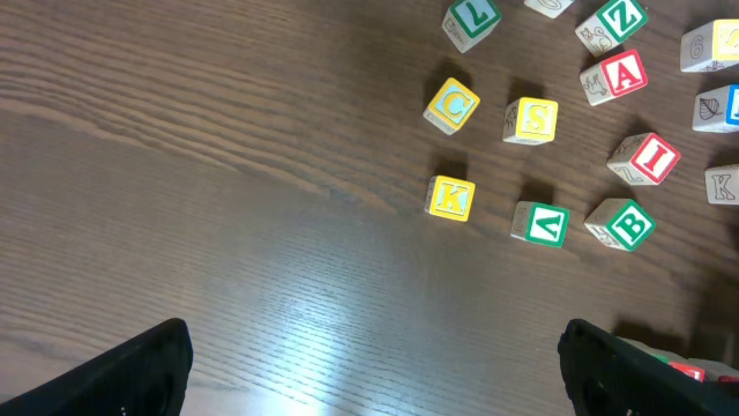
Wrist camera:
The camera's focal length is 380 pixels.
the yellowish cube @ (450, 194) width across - 3.4 centimeters
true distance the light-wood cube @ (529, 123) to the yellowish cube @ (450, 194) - 8.0 centimeters
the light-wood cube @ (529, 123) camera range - 28.3 centimeters
